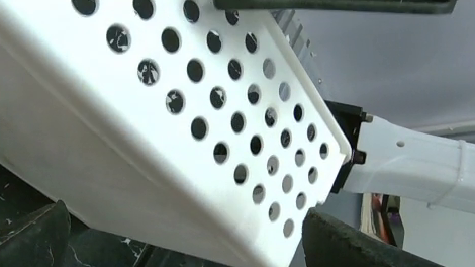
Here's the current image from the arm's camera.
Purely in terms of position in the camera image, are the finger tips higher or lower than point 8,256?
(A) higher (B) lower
(A) higher
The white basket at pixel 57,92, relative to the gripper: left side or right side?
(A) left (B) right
(A) left
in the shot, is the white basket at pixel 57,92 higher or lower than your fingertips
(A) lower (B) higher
(B) higher
